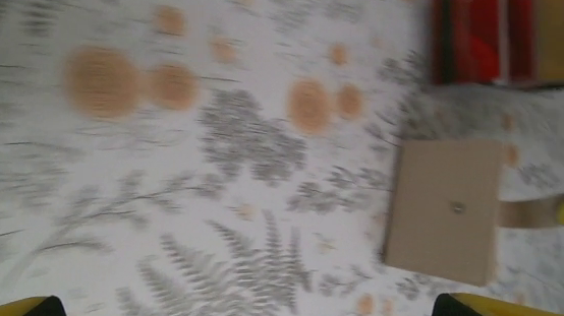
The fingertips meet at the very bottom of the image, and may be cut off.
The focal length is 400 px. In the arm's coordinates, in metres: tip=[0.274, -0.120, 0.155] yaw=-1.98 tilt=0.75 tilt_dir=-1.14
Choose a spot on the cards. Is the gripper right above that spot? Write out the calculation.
Cards: at (483, 34)
Going straight down, the gripper lands at: (110, 251)
Error right in the picture ~ 0.296 m
Error up in the picture ~ 0.163 m
Picture right, in the arm's axes = (cos(yaw), sin(yaw)) = (cos(-1.98), sin(-1.98)) = (-0.398, -0.917)
Picture up, in the arm's axes = (-sin(yaw), cos(yaw)) = (0.917, -0.398)
Move = error right * picture right + error up * picture up = 0.296 * (-0.398, -0.917) + 0.163 * (0.917, -0.398) = (0.032, -0.336) m
Goal = tip + move = (0.274, -0.120) + (0.032, -0.336) = (0.306, -0.456) m
Length of the move = sqrt(0.032**2 + (-0.336)**2) = 0.338 m
Lined up (within 0.02 m)? 0.338 >= 0.02, so no
